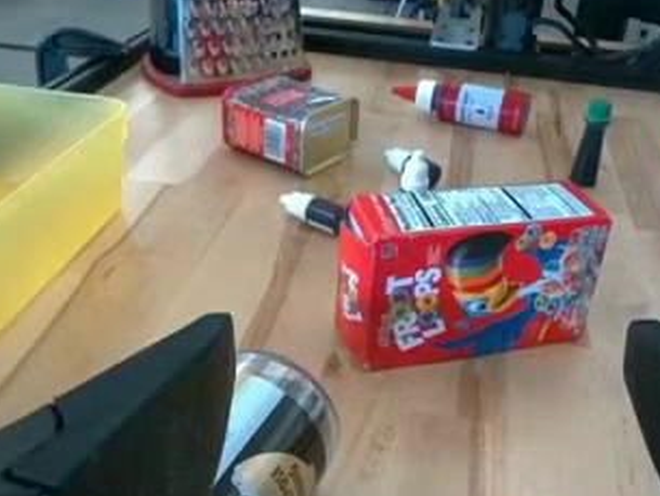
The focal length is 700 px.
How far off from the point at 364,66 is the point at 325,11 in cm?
12.2

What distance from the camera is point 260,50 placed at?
0.573 metres

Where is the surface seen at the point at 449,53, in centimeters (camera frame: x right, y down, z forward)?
(10.6, -17.2, 60.7)

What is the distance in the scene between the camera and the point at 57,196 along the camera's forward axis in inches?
13.60

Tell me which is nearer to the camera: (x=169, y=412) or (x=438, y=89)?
(x=169, y=412)

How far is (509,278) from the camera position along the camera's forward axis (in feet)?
0.992

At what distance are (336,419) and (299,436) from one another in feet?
0.099

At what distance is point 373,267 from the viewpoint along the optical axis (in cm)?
28.4

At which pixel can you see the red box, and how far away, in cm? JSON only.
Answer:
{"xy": [472, 269], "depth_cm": 29.6}

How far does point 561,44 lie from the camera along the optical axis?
0.635 meters

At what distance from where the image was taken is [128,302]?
0.330m

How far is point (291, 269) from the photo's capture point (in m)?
0.354

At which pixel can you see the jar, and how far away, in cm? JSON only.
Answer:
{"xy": [247, 475], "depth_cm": 21.6}

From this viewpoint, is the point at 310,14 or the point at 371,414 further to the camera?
the point at 310,14

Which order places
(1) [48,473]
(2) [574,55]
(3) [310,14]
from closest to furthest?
(1) [48,473], (2) [574,55], (3) [310,14]

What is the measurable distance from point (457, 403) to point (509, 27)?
1.373 ft

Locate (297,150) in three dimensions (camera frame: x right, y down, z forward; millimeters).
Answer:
(-19, -60, 430)

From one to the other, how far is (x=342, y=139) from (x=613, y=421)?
0.241 metres

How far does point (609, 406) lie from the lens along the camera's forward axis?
291mm
